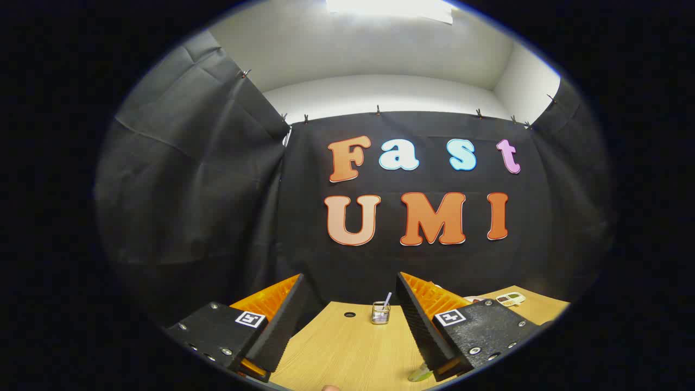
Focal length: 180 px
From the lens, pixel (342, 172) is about 39.6 inches away.
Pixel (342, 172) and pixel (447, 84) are 67.6 inches apart.
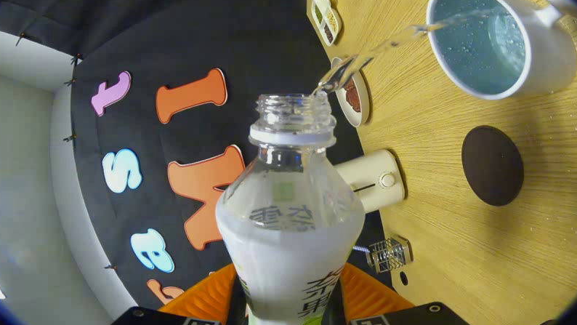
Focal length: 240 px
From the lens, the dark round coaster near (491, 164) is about 8.1 inches away.
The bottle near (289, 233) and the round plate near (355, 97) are 20.9 inches apart.
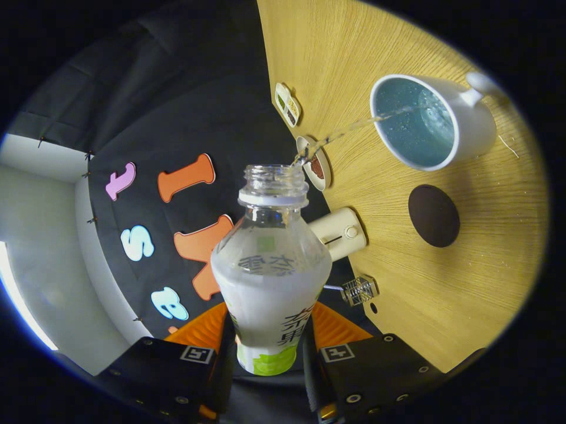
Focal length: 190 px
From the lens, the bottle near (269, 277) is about 2.9 inches away.
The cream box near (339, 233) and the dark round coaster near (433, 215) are 9.8 inches apart.
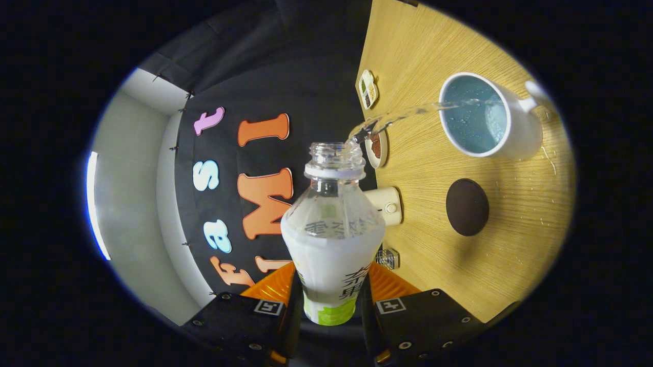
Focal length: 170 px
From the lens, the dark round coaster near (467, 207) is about 8.0 inches away.
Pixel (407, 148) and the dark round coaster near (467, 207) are 9.2 inches apart.
